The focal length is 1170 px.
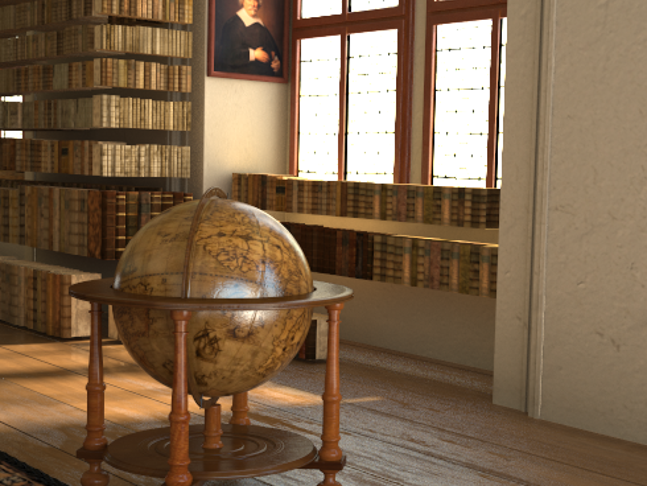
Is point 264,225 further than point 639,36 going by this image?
No

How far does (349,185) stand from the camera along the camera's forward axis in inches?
373

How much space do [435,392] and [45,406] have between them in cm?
258

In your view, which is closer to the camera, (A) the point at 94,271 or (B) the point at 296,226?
(B) the point at 296,226

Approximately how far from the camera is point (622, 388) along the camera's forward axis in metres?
6.76

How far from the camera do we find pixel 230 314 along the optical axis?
5.03 m

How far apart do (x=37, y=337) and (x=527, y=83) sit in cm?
513

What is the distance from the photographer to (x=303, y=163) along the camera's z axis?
36.4 ft

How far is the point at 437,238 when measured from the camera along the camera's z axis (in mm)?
9579

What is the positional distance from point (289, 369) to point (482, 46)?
2.91 m

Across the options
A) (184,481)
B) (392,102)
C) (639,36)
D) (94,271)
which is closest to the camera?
(184,481)

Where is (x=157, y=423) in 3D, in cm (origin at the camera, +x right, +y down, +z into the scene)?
(-98, 108, 710)

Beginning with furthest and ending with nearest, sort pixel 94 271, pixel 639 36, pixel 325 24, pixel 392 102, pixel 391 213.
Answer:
pixel 94 271
pixel 325 24
pixel 392 102
pixel 391 213
pixel 639 36

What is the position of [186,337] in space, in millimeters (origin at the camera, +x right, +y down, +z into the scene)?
(-574, 402, 5046)

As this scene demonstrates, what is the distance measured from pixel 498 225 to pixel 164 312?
3975 millimetres

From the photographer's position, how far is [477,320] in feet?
30.2

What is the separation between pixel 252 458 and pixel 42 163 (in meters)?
6.65

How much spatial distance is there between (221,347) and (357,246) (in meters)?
4.42

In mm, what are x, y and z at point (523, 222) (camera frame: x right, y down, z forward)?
(1299, -134, 7533)

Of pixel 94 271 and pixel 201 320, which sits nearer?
pixel 201 320

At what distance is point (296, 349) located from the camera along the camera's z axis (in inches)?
211

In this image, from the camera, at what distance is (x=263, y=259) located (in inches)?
202

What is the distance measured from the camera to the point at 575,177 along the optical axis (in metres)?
7.05
